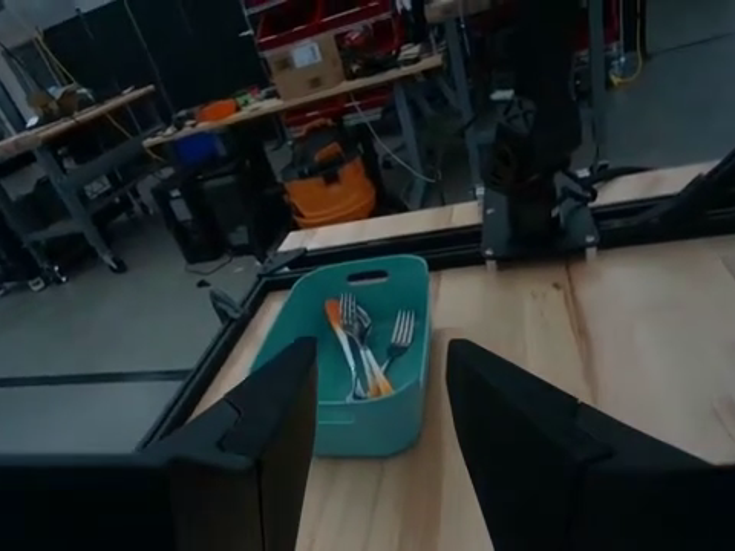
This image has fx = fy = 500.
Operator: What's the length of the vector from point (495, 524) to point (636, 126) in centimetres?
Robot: 335 cm.
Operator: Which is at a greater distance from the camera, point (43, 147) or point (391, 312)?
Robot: Point (43, 147).
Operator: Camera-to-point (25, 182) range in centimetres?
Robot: 351 cm.
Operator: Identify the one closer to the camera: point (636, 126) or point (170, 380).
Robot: Point (170, 380).
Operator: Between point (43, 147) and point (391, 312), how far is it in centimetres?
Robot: 357 cm.
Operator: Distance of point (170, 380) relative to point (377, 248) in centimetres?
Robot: 174 cm.
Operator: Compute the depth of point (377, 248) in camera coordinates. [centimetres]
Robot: 69 cm.
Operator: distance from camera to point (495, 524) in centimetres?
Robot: 8 cm.
